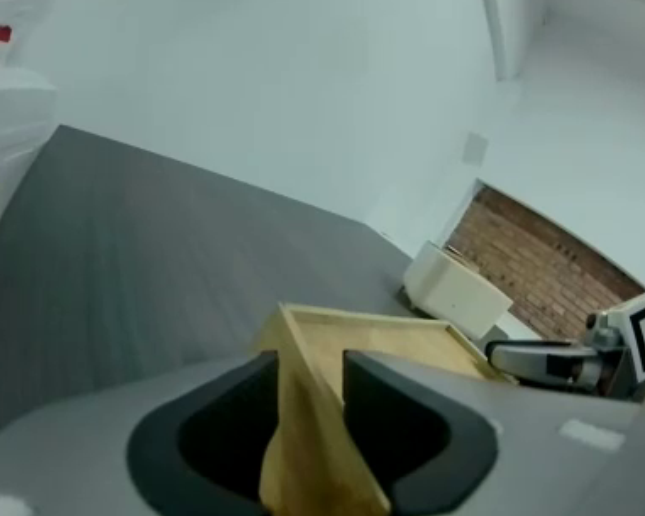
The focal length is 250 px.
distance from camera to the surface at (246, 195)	587 mm
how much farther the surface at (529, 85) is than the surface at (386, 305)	803 mm
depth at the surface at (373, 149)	940 mm
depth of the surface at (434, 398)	67 mm
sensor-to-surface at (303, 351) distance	118 mm
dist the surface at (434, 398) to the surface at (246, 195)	594 mm
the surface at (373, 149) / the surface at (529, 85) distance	1484 mm
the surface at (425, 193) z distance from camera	1507 mm
